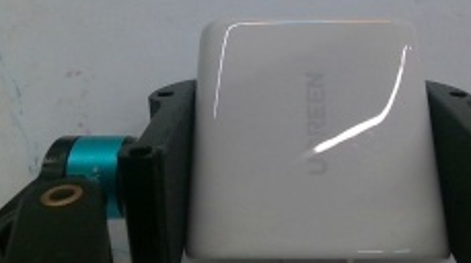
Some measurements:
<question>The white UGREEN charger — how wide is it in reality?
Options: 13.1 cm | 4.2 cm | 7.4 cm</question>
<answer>4.2 cm</answer>
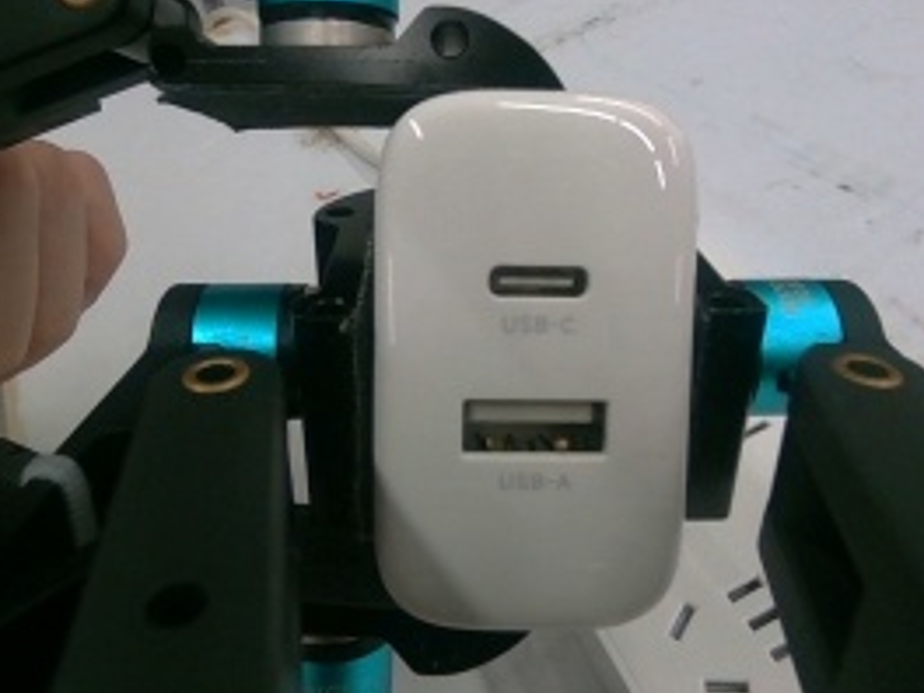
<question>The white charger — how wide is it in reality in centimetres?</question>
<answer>3.0 cm</answer>
